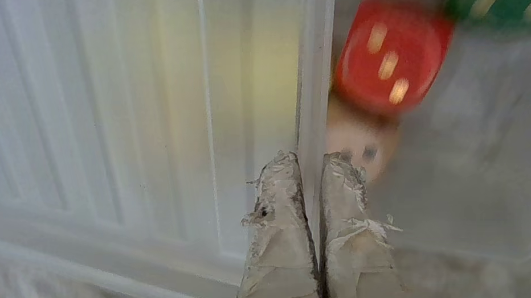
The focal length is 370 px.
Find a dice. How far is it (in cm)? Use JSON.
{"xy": [399, 37], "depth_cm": 17.7}
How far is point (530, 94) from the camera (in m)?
0.217
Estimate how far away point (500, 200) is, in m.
0.262
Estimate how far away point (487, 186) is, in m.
0.257
